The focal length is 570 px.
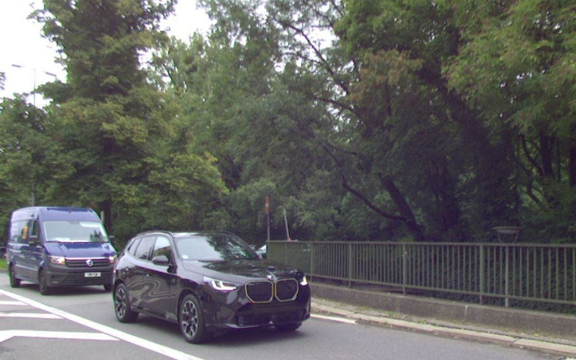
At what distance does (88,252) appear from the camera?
16.5 meters

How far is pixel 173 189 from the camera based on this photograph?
2880cm

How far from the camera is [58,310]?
1291cm

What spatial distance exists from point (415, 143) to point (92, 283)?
10.1 m

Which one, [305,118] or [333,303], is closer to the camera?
[333,303]

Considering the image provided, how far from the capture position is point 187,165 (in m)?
30.1

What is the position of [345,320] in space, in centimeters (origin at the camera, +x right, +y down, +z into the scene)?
(106, 252, 1023)

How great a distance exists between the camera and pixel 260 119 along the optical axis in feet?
52.8

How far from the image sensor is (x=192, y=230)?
6849 centimetres

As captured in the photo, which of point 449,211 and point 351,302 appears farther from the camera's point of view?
point 449,211

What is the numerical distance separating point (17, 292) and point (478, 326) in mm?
14359

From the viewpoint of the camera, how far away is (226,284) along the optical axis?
8229 mm

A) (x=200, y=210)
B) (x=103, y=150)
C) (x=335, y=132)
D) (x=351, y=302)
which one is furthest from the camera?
(x=200, y=210)

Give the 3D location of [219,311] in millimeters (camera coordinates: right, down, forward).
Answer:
(-981, 1837, 8101)

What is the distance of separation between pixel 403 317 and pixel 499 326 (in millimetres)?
2136

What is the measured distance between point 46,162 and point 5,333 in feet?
68.4

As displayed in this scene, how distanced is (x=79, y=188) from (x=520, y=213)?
72.0ft

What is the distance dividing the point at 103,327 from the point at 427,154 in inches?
509

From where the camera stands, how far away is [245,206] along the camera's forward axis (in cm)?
5998

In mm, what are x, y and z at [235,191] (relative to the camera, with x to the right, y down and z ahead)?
(-6076, 1334, 67192)

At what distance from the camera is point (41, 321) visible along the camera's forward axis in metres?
11.0

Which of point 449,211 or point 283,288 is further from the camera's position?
point 449,211

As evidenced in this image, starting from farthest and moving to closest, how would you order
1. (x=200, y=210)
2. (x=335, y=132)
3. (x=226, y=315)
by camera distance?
(x=200, y=210) → (x=335, y=132) → (x=226, y=315)
